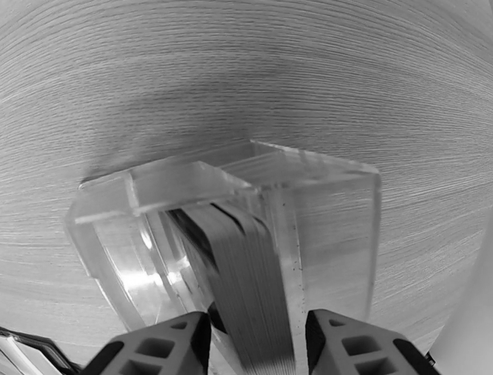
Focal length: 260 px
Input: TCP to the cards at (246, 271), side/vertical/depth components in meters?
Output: Left by 0.005 m, up by 0.033 m, back by 0.005 m
